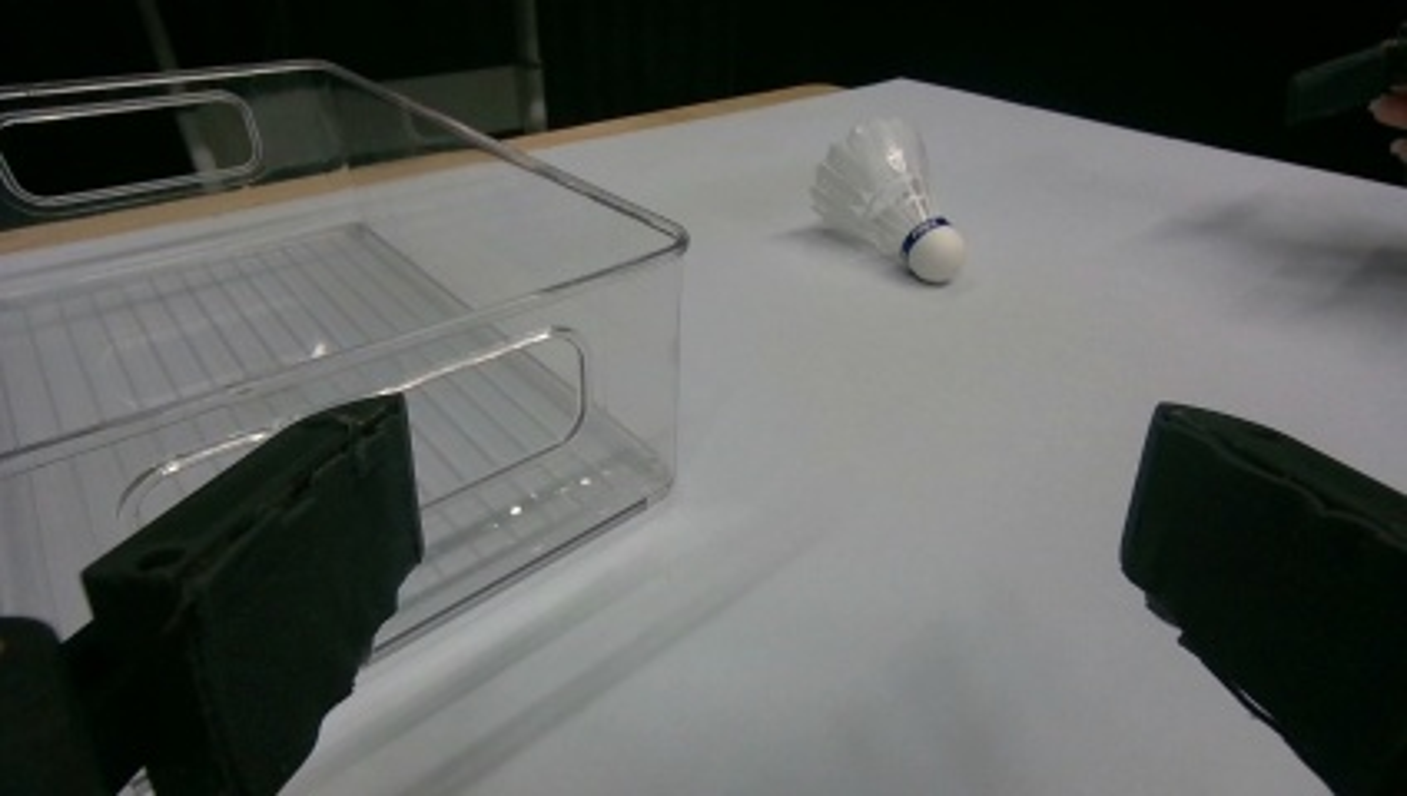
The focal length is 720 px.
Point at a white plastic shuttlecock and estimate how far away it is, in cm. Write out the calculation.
Pixel: (871, 200)
Opposite edges: (850, 132), (906, 267)
Size in the image = sqrt((906 - 850)**2 + (267 - 132)**2) = 146 px
Real size ~ 7.0 cm
Depth = focal length * real size / size in the image = 720 * 7.0 / 146 = 34.5 cm
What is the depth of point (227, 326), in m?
0.278
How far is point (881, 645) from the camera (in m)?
0.174
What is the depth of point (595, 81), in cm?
180.2
